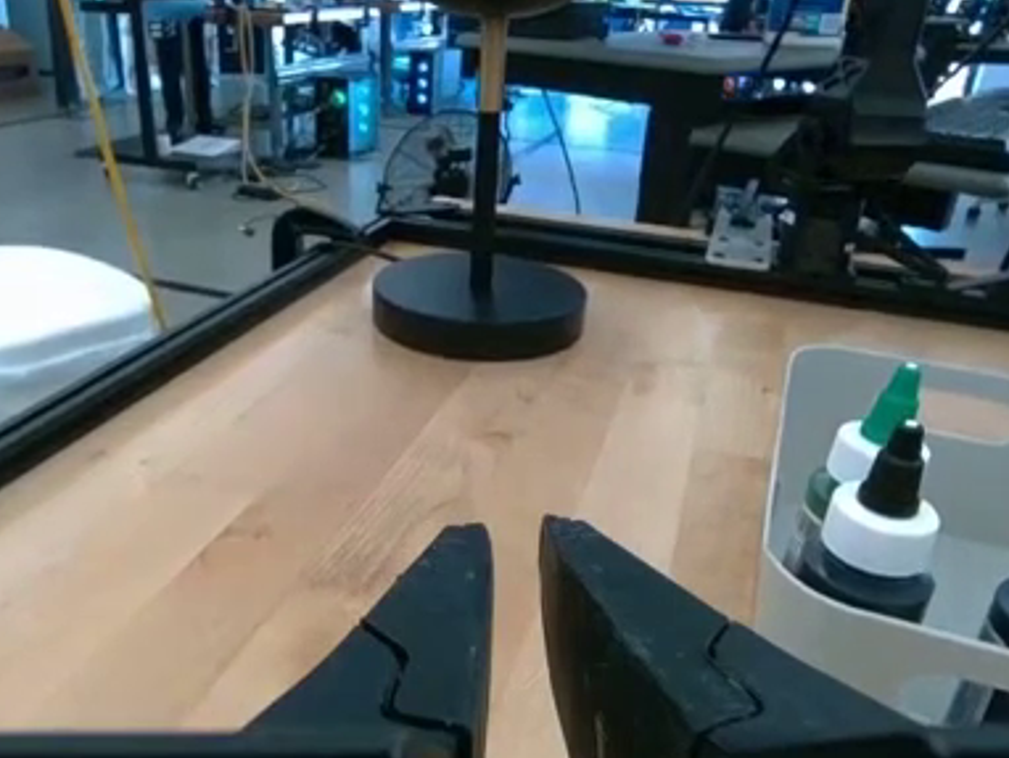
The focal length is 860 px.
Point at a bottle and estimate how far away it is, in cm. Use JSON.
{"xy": [865, 566], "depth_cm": 23.2}
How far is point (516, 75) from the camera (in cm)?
124.7
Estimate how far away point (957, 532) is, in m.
0.396
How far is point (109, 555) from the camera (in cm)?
36.8
